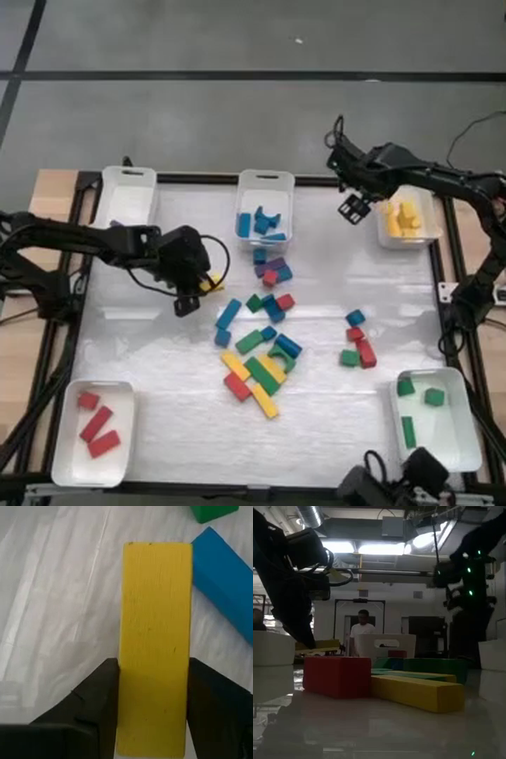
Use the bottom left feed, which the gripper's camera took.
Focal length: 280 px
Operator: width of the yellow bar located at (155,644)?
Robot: 1.0 inches
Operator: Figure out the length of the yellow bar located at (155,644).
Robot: 2.9 inches
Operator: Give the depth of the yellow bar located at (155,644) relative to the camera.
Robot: 3.8 inches
